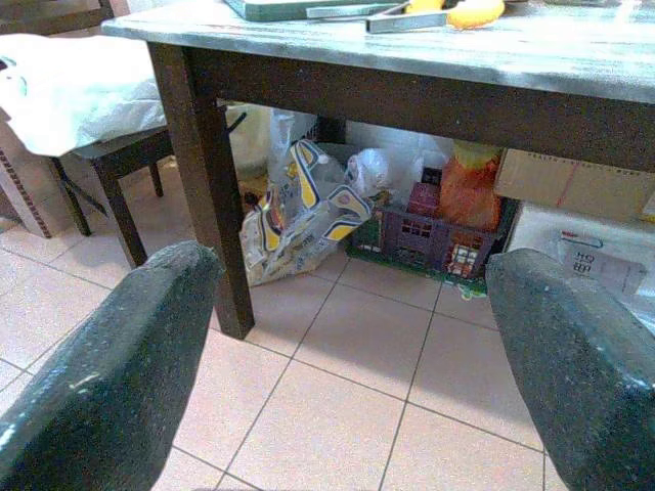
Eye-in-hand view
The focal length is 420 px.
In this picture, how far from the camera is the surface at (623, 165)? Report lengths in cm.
about 42.3 centimetres

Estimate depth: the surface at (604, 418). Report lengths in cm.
about 6.2 centimetres

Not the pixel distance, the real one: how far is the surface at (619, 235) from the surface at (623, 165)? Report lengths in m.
about 0.531 metres

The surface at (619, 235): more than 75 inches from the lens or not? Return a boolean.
false

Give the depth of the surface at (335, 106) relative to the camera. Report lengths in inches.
about 20.3 inches

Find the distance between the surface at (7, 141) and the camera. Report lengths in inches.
about 42.2 inches

